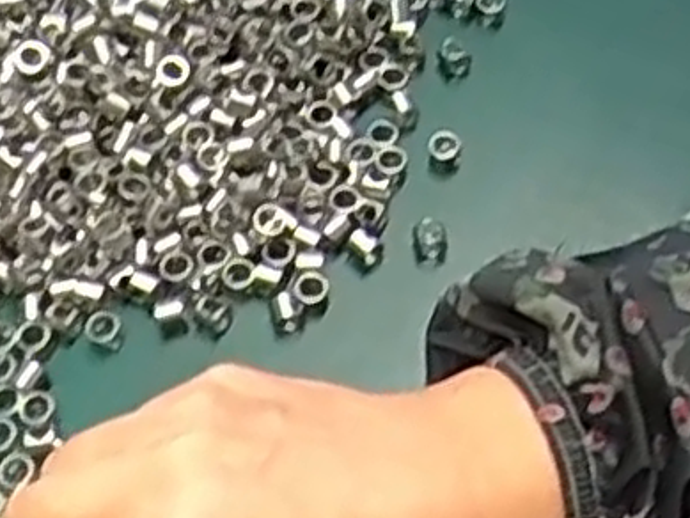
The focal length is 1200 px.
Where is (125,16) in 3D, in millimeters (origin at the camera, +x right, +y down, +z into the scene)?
(-74, -81, 403)

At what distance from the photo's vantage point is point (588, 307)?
0.977ft

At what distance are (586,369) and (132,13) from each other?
0.663ft

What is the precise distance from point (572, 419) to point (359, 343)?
0.311 ft

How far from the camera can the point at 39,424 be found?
0.353 m

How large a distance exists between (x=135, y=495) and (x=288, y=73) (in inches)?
7.07

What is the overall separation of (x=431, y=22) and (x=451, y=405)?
0.164m

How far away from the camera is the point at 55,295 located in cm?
37.3

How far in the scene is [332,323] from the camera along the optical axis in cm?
37.3

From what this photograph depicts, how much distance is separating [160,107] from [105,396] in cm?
9.4

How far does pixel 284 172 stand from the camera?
0.382 metres

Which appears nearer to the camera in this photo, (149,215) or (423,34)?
(149,215)

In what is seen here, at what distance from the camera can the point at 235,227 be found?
37.8cm

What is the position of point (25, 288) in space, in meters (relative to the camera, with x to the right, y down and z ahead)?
(-0.098, 0.009, 0.373)

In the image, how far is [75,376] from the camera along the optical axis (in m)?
0.367

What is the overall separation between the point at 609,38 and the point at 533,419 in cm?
18.5

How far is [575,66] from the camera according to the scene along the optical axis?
0.425 metres

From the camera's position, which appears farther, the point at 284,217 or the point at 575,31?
the point at 575,31

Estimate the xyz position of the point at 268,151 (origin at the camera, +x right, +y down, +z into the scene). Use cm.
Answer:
(-2.5, -3.5, 38.8)

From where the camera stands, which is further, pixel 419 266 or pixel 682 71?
pixel 682 71

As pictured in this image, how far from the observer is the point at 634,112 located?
0.420 meters
